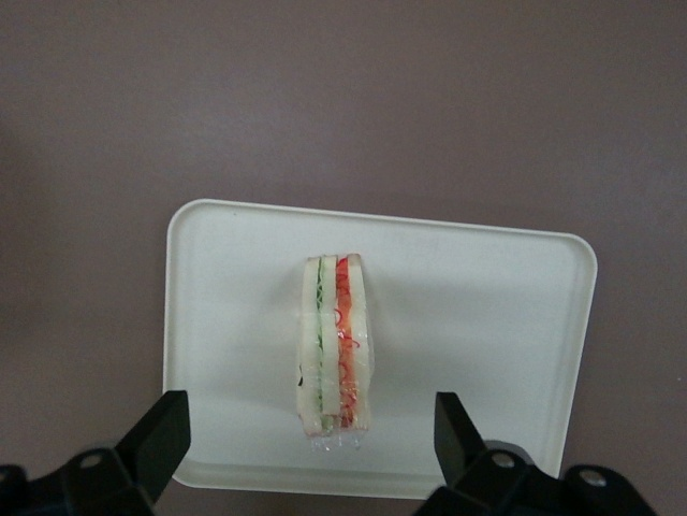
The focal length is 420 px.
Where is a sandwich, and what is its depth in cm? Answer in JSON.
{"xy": [335, 342], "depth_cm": 30.8}
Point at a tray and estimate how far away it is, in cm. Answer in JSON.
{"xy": [482, 323], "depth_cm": 37.8}
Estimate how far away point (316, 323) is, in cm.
31.9
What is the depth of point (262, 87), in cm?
34.1
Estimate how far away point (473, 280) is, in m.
0.372
